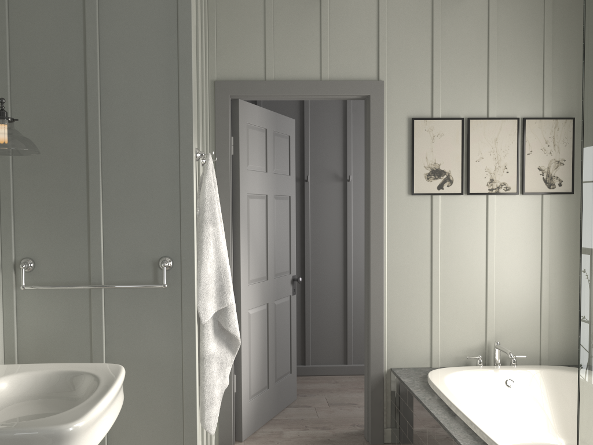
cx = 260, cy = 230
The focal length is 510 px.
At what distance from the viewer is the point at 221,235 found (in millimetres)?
2166

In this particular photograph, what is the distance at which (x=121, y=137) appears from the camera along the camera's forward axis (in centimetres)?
202

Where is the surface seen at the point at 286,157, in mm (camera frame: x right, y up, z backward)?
(189, 522, -3677)

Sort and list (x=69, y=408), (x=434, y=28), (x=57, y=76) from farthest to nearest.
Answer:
(x=434, y=28) → (x=57, y=76) → (x=69, y=408)

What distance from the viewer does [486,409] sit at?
2837 mm

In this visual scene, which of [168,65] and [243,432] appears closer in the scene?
[168,65]

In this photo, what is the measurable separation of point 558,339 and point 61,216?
2944mm

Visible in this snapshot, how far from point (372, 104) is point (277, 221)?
39.9 inches

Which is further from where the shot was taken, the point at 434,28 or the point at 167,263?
the point at 434,28

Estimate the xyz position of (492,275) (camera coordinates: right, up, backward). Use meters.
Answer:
(1.41, -0.27, -3.11)

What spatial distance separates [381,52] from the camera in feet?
9.99

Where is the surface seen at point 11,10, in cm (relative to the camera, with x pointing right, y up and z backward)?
(-97, 85, -199)

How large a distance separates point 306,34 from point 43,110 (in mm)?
1675

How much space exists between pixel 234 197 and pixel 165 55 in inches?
48.3

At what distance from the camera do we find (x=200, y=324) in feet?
7.22

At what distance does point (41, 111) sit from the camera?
6.58 ft

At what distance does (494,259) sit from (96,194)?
2.36 meters

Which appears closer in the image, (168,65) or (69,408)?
(69,408)

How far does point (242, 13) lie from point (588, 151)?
219 cm

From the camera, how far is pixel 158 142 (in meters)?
2.03

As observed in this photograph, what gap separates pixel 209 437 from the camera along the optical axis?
2857 mm

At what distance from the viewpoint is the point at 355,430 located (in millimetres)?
3325

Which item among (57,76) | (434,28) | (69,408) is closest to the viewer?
(69,408)
